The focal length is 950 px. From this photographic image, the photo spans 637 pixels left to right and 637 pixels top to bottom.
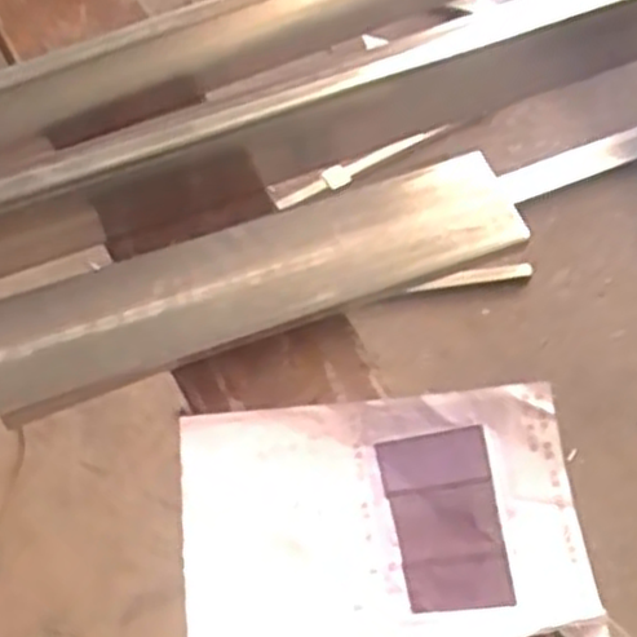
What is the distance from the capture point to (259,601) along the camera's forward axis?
0.687m

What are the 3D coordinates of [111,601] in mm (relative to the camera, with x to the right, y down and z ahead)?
(-310, 424, 1417)

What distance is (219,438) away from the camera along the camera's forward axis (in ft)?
2.472

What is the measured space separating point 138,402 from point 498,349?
610 millimetres

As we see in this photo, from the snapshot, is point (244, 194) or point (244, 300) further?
point (244, 194)

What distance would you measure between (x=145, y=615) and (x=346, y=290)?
81.9cm

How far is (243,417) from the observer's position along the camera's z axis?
2.508ft

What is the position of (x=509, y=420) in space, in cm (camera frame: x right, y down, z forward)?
(15.5, 8.3, 77.0)

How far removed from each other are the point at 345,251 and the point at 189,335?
150 millimetres

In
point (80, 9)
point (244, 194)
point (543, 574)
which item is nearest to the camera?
point (543, 574)

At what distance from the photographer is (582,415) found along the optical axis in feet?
5.030

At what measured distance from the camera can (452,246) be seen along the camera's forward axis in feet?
2.830

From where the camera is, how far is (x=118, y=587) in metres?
1.429

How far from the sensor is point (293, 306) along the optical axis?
764mm

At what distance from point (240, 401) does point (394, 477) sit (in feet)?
0.462

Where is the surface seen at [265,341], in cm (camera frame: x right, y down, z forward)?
(-4.5, 2.0, 81.2)

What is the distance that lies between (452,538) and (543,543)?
0.223 feet

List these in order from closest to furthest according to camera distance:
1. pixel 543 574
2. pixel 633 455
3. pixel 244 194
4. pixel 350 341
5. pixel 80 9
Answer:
pixel 543 574
pixel 350 341
pixel 244 194
pixel 80 9
pixel 633 455

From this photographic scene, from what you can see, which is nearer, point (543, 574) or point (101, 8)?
point (543, 574)

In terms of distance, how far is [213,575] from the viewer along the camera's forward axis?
69.6 centimetres

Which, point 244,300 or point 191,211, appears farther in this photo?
point 191,211

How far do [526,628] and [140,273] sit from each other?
408 millimetres

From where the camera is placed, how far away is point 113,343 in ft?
2.484
